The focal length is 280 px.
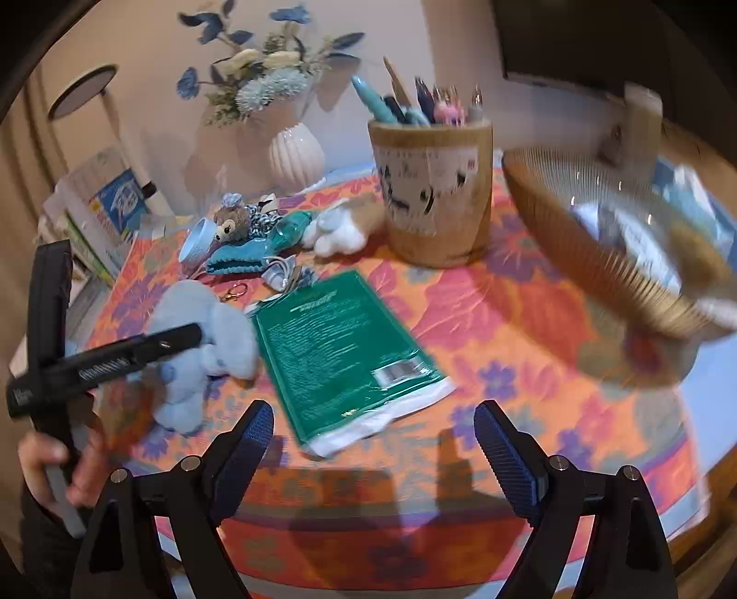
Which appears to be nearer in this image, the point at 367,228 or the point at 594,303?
the point at 594,303

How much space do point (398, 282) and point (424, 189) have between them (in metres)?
0.08

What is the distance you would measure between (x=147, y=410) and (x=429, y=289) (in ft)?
0.93

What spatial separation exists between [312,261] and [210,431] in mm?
190

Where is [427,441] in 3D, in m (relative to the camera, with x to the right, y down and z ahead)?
(0.031, 0.064, 0.150)

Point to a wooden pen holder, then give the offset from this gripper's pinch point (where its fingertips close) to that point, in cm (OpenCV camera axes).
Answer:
[433,184], offset (4.2, -13.6, 5.0)

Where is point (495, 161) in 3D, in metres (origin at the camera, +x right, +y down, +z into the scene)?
(0.196, -0.262, 0.365)

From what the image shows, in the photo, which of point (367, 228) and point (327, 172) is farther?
point (327, 172)

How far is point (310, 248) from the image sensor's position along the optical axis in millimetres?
303

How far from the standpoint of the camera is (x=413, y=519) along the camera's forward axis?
122 millimetres

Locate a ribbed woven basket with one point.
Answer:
[613,249]

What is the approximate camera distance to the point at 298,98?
313mm

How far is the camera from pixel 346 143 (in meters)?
0.46

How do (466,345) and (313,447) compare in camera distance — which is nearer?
(313,447)

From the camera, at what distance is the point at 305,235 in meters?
0.29

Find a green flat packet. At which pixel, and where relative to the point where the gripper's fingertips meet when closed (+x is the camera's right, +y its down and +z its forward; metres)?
(341,350), offset (-0.020, -0.021, 0.052)

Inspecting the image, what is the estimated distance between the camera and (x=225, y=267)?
282mm

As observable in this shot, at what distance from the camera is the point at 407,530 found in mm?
119

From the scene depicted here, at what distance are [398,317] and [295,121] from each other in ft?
1.21

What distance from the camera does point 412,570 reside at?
10.3 cm
